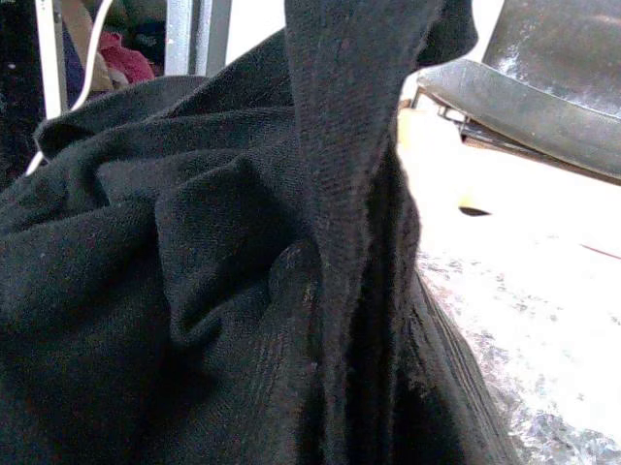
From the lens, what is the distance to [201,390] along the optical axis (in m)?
0.09

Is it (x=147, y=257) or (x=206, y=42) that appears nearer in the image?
(x=147, y=257)

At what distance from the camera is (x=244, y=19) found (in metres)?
0.60

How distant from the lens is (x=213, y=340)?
89mm

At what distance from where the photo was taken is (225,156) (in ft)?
0.33

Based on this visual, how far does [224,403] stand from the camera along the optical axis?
8.0 centimetres

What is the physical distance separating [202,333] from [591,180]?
373 mm

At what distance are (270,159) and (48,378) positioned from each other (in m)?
0.06

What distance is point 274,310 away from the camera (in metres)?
0.07

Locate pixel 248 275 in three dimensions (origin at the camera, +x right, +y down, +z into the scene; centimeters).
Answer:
(-1.4, 1.2, 9.4)

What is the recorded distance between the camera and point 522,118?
35.6 cm

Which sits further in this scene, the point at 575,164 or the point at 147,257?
the point at 575,164

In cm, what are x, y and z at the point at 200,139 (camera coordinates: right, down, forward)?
(-2.9, -2.3, 10.6)

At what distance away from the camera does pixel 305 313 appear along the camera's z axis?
67 millimetres

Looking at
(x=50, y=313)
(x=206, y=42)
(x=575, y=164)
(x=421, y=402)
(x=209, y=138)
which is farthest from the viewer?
(x=206, y=42)

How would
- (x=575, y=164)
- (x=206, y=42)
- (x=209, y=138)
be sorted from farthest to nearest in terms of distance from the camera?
(x=206, y=42) > (x=575, y=164) > (x=209, y=138)

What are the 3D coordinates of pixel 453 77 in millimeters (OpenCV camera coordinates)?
(135, -138, 370)

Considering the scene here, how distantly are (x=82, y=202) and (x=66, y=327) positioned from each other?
4.3 centimetres

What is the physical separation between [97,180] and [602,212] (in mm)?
388

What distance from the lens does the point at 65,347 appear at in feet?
0.27

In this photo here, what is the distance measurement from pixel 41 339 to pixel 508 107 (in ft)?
1.27

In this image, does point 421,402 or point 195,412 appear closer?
point 421,402

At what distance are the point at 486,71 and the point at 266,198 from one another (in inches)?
13.56
